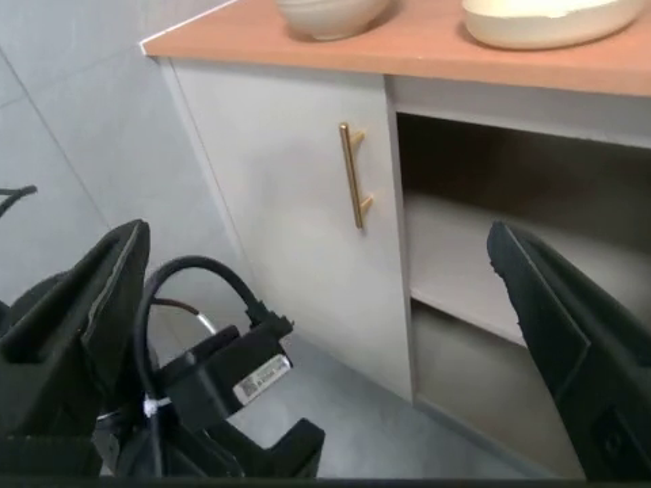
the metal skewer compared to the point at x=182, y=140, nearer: No metal skewer visible
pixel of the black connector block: x=200, y=363
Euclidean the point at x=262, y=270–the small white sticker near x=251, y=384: 79.5 cm
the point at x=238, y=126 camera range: 66.7 cm
